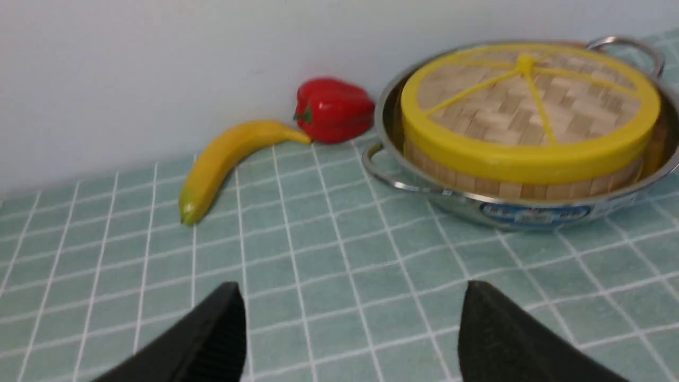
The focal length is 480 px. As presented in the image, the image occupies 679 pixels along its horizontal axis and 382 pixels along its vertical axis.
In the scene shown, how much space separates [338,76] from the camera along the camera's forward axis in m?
0.58

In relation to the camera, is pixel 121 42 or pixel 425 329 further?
pixel 121 42

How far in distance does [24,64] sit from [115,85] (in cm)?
8.5

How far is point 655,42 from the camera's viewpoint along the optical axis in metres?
0.63

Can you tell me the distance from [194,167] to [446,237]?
0.919ft

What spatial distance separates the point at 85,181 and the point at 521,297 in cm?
50.6

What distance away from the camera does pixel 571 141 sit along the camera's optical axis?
1.224 feet

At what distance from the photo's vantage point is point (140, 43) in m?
0.50

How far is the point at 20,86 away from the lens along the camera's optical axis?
19.54 inches

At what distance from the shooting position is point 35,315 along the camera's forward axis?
441 millimetres

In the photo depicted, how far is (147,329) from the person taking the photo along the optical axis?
1.355 ft

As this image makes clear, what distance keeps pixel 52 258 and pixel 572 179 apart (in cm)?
49.5

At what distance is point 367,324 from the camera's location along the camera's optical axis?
38.7 centimetres

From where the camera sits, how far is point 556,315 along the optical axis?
0.37 metres

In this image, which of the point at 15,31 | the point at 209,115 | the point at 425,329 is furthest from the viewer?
the point at 209,115

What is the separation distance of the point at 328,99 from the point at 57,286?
0.33 m

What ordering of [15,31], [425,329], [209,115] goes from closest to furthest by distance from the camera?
[425,329] < [15,31] < [209,115]

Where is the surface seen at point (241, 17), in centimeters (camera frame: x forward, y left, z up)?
(50.1, 10.4, 18.8)

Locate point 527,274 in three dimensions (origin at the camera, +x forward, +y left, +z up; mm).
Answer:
(402, -155, -64)

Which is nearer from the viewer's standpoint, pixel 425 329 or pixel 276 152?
pixel 425 329

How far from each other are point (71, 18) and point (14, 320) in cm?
28.9

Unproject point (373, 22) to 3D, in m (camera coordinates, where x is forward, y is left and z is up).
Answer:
(0.542, -0.036, 0.197)
